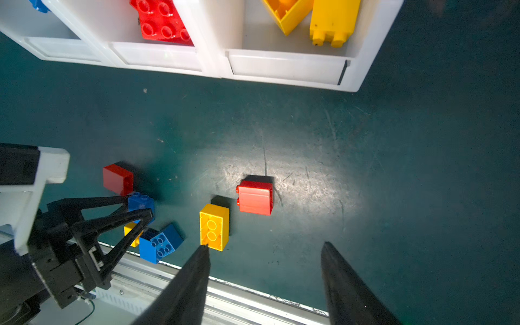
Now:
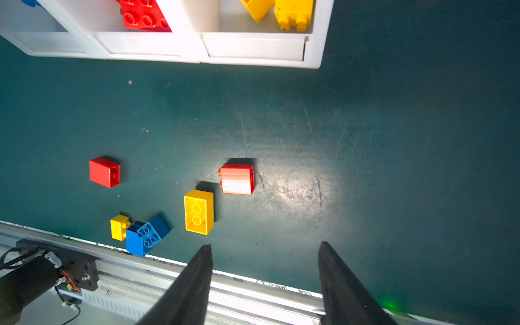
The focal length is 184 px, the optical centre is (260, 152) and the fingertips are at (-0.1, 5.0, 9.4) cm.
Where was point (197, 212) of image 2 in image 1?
[212, 228]
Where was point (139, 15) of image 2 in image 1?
[159, 25]
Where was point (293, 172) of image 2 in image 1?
[315, 194]
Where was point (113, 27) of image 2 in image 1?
[130, 36]
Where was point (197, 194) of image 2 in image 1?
[213, 210]
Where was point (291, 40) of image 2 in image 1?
[328, 62]
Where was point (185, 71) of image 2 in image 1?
[204, 83]
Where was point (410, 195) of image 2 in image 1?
[443, 227]
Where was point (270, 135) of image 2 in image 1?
[293, 154]
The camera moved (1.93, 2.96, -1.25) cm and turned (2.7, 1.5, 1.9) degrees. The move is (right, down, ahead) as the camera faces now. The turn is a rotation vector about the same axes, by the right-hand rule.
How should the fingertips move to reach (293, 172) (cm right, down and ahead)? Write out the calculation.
Match in image 1: (315, 194)
Lens distortion: small
Corrected for the turn = (315, 194) rotated by (-2.7, -1.5, -1.9) degrees = (312, 201)
Shift in y = 201 - 172 = 29 px
Pixels from centre = 201 - 152 = 49 px
Depth = (focal length * move down - pixels from centre * move ahead) / shift = (184 * 2.96 - 49 * (-1.25)) / 29 = (544.64 - (-61.25)) / 29 = 605.89 / 29 = 20.9 cm
Right of the camera = (x - centre x) * depth / focal length = (293 - 260) * 20.9 / 184 = 3.7 cm
Down from the camera = (y - centre y) * depth / focal length = (172 - 152) * 20.9 / 184 = 2.3 cm
Offset = (right, down, depth) - fingertips = (3.7, 2.3, 20.9) - (-0.1, 5.0, 9.4) = (3.8, -2.7, 11.5) cm
Would the fingertips close on that exact spot? no
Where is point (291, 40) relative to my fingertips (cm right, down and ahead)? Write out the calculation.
Match in image 1: (328, 62)
Lens distortion: small
Corrected for the turn = (328, 62) rotated by (-2.7, -1.5, -1.9) degrees = (318, 71)
Shift in y = 71 - 40 = 31 px
Pixels from centre = 71 - 152 = -81 px
Depth = (focal length * move down - pixels from centre * move ahead) / shift = (184 * 2.96 - (-81) * (-1.25)) / 31 = (544.64 - 101.25) / 31 = 443.39 / 31 = 14.3 cm
Right of the camera ≈ 2.4 cm
Down from the camera ≈ -8.2 cm
Offset = (right, down, depth) - fingertips = (2.4, -8.2, 14.3) - (-0.1, 5.0, 9.4) = (2.5, -13.2, 4.9) cm
Would the fingertips close on that exact spot? no
